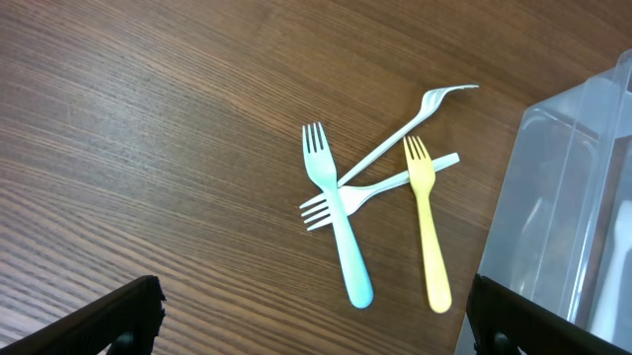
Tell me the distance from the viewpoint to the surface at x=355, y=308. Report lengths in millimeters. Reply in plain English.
From the lens, the surface at x=355, y=308 is about 268 millimeters away.
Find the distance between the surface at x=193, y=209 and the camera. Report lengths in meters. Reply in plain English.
From the viewpoint of this photo, the surface at x=193, y=209 is 0.249 meters away.
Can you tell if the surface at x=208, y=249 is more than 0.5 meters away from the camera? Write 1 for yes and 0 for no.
0
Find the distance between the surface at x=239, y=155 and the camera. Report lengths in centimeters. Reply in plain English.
The surface at x=239, y=155 appears at a camera distance of 26.3 centimeters.
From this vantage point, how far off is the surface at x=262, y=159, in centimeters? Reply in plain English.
From the lens, the surface at x=262, y=159 is about 26.6 centimeters away.
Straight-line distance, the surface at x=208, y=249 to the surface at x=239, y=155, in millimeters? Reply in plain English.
Taking depth into account, the surface at x=208, y=249 and the surface at x=239, y=155 are 79 millimeters apart.
